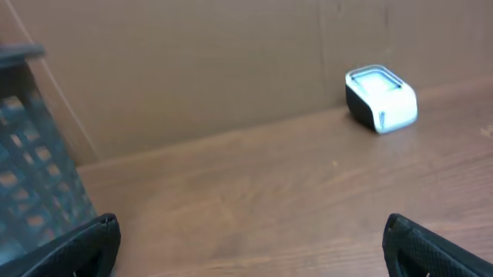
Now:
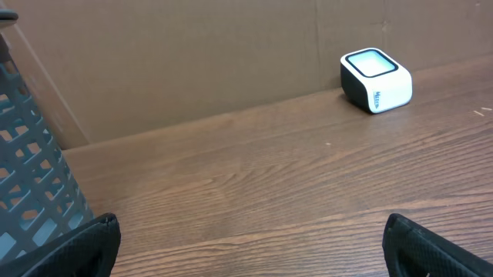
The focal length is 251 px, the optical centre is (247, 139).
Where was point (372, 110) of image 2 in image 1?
[378, 130]
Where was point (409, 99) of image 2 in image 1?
[414, 119]
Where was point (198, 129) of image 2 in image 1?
[206, 147]
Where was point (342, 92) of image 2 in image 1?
[347, 110]
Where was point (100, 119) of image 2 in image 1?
[110, 137]
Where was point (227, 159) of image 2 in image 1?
[235, 178]
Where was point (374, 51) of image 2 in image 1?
[378, 68]
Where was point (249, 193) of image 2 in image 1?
[258, 213]
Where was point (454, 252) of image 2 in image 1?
on the gripper
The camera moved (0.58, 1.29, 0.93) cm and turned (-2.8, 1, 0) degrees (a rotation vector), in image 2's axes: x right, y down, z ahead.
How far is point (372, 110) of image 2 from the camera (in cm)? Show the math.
Match in image 1: (378, 130)
Lens distortion: small
With the camera's turn undone = (378, 130) rotated by (2.8, -1, 0) degrees = (373, 118)
Disparity in y = 118 − 110 = 8 px, too small to triangulate
Depth ≈ 45.5 cm
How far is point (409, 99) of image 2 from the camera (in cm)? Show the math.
Match in image 1: (414, 119)
Lens distortion: small
With the camera's turn undone = (414, 119) rotated by (2.8, -1, 0) degrees = (409, 107)
Disparity in y = 107 − 99 = 8 px, too small to triangulate
Depth ≈ 46.1 cm
